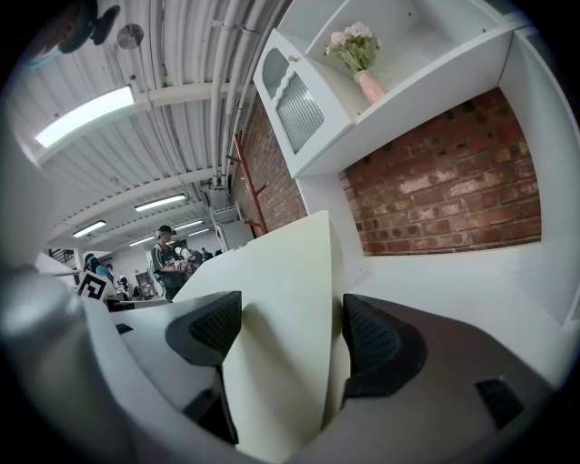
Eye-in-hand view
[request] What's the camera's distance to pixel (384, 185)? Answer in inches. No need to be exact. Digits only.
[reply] 20
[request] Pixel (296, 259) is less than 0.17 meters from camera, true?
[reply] yes
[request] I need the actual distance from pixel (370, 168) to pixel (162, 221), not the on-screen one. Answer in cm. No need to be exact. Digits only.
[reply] 561
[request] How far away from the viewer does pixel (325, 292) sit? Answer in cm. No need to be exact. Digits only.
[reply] 8
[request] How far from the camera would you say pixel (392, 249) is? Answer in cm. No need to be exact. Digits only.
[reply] 55
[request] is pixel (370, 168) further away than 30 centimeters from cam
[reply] yes
